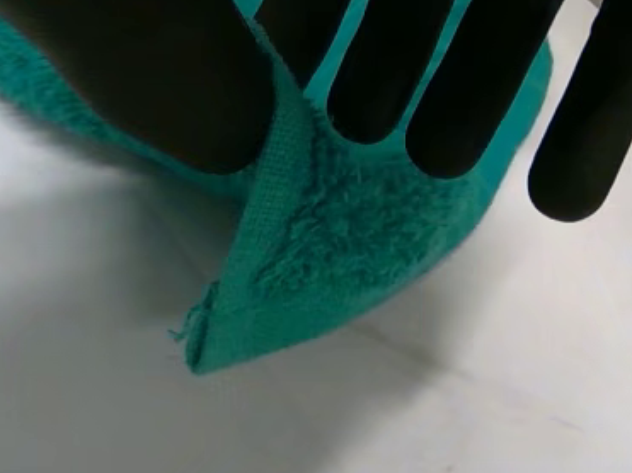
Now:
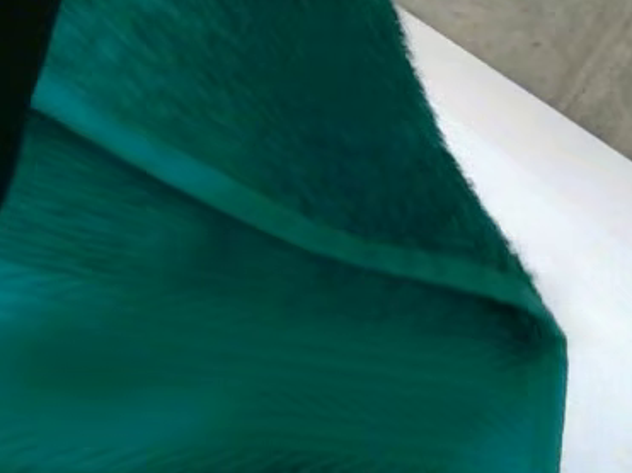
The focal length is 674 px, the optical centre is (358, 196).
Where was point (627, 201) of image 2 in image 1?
[573, 24]
